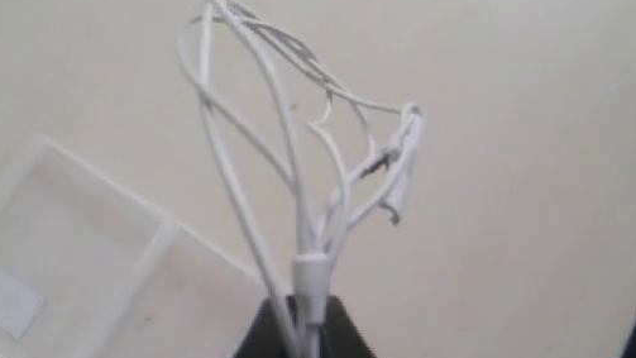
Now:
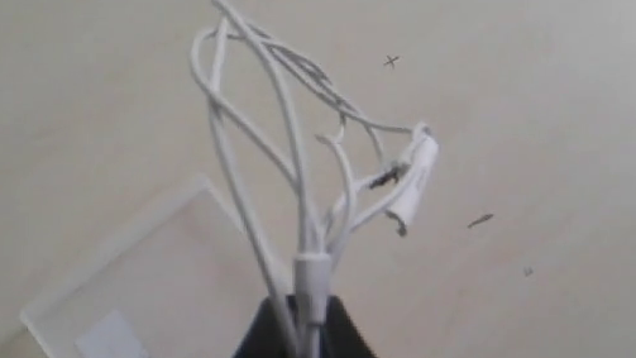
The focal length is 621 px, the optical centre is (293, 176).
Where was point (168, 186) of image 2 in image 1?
[17, 152]
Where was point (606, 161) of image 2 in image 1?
[382, 37]
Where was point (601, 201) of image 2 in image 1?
[383, 73]
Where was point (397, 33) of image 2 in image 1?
out of view
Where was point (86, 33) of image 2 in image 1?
out of view
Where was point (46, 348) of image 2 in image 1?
out of view
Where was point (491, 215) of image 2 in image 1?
[301, 107]
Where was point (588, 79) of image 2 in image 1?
out of view
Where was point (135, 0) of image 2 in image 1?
out of view
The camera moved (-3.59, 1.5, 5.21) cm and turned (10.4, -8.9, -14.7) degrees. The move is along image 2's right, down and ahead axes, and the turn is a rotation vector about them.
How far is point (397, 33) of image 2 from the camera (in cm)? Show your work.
Same point in image 1: out of view, so can't triangulate
Depth by eye: about 36.9 cm
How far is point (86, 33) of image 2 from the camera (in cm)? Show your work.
Same point in image 1: out of view, so can't triangulate
Depth by eye: about 39.3 cm
